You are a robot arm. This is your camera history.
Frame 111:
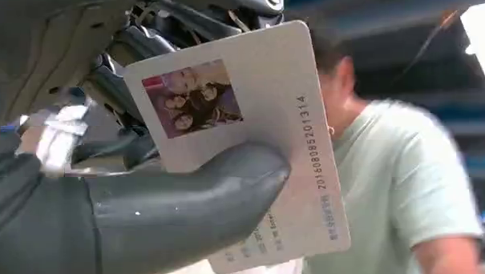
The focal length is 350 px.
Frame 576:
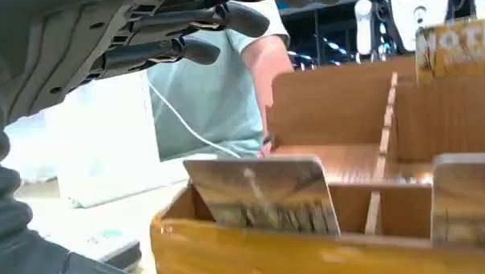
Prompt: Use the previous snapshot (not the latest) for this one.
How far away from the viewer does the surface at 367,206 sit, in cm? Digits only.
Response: 63.0

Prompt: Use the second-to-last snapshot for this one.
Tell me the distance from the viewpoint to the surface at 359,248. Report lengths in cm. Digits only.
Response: 63.1

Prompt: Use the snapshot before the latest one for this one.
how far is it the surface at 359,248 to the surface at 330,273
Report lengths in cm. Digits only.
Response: 8.2

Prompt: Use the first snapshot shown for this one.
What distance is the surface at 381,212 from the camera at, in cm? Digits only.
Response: 61.6

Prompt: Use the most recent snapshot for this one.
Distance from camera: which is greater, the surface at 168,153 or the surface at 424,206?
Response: surface at 168,153

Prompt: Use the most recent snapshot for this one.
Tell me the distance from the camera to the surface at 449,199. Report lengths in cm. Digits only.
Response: 8.8

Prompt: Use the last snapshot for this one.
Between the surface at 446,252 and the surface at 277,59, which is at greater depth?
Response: surface at 277,59

